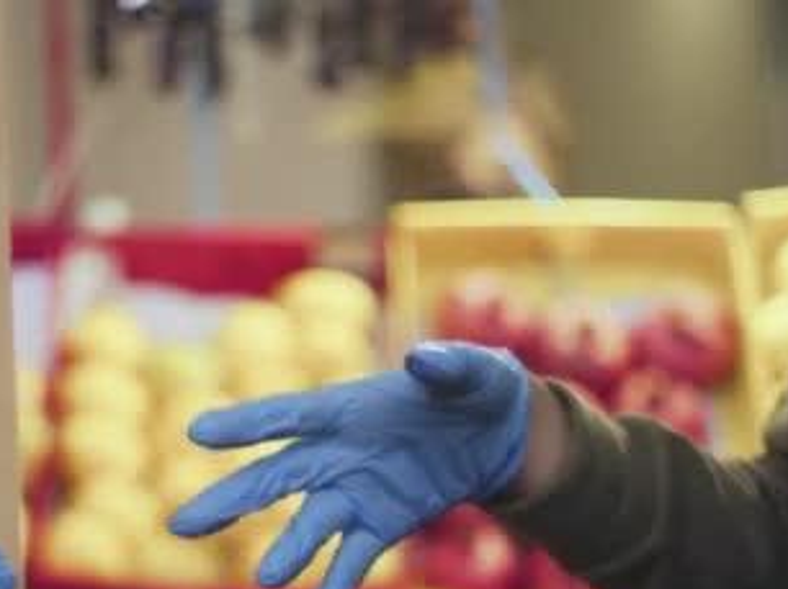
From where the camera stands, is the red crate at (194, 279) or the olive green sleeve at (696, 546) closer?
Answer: olive green sleeve
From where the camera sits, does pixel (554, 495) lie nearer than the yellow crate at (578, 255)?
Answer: Yes.
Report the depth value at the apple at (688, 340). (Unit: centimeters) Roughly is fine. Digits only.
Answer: 298
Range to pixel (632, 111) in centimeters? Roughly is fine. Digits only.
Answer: 403
